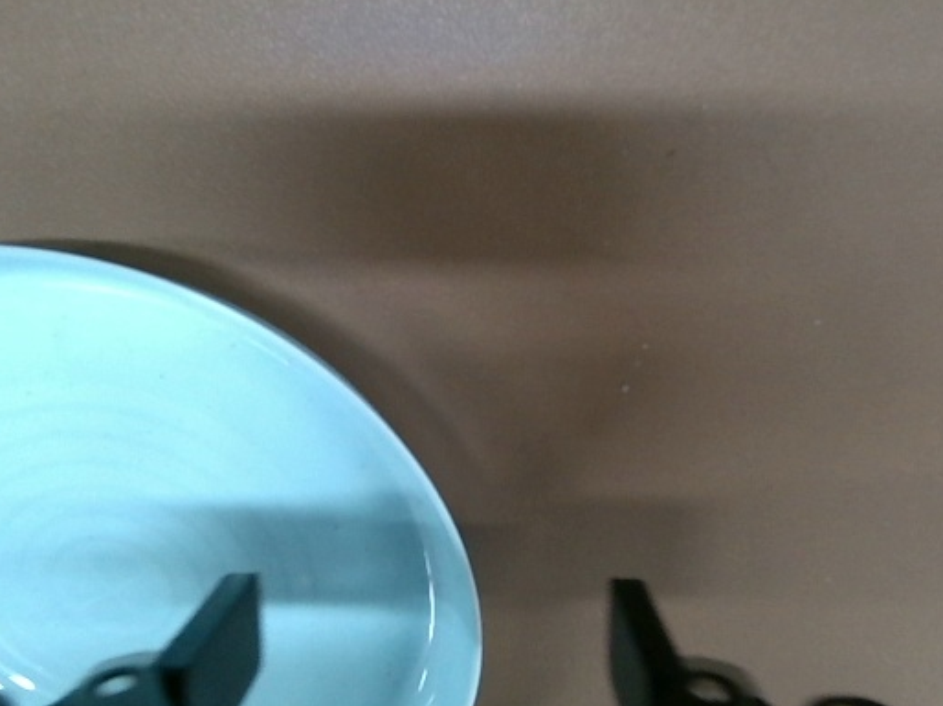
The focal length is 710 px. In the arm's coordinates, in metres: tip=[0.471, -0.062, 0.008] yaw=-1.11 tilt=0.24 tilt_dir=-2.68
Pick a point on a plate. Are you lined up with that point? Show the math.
Plate: pixel (118, 441)
Spot straight below the gripper: (441, 587)
Error right in the picture ≈ -0.073 m
Error up in the picture ≈ 0.038 m
Picture right, in the arm's axes = (cos(yaw), sin(yaw)) = (cos(-1.11), sin(-1.11)) = (0.445, -0.896)
Picture up, in the arm's axes = (-sin(yaw), cos(yaw)) = (0.896, 0.445)
Move = error right * picture right + error up * picture up = -0.073 * (0.445, -0.896) + 0.038 * (0.896, 0.445) = (0.002, 0.082) m
Goal = tip + move = (0.471, -0.062) + (0.002, 0.082) = (0.473, 0.020) m
Distance to move = sqrt(0.002^2 + 0.082^2) = 0.082 m
Lined up (within 0.02 m)? 0.082 >= 0.02, so no
